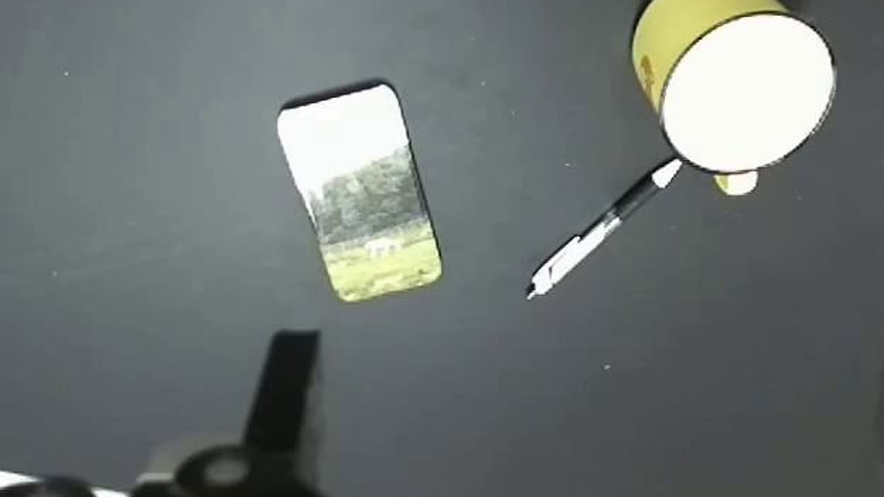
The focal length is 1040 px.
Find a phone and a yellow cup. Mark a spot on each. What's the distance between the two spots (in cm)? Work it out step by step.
Phone: pixel (347, 150), depth ≈ 64.8 cm
Yellow cup: pixel (730, 58), depth ≈ 54.5 cm
Offset across the image ≈ 21.1 cm
Depth offset = 64.8 - 54.5 = 10.3 cm
Distance = sqrt(offset across the image^2 + depth offset^2) = sqrt(21.1^2 + 10.3^2) = 23.5 cm
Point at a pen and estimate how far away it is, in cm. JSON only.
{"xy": [580, 247], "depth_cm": 70.8}
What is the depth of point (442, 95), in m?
0.642
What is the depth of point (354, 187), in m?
0.662
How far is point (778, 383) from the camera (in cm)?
80.0
